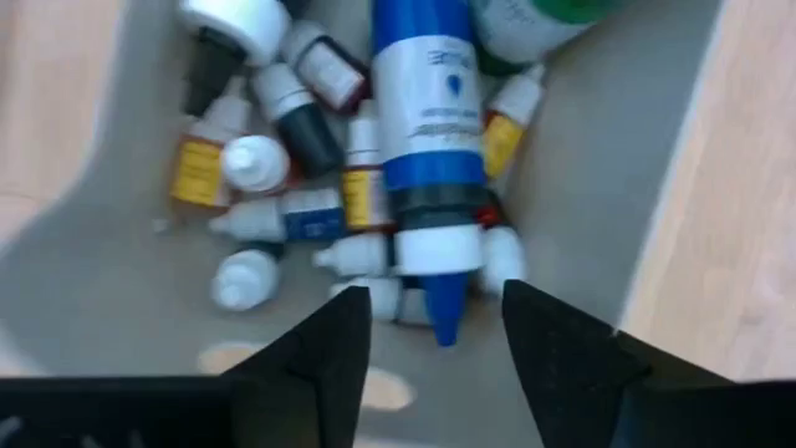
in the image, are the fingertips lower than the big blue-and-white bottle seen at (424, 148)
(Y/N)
Y.
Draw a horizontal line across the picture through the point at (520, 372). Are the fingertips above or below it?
The fingertips appear above the point at (520, 372) in the picture.
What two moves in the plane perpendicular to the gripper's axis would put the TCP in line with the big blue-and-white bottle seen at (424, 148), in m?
Shift 0.003 m left and 0.033 m up.
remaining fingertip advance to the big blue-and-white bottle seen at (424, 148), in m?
Roughly 0.034 m ahead of the tips.
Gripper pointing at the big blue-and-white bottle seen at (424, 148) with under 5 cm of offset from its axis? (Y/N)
Y
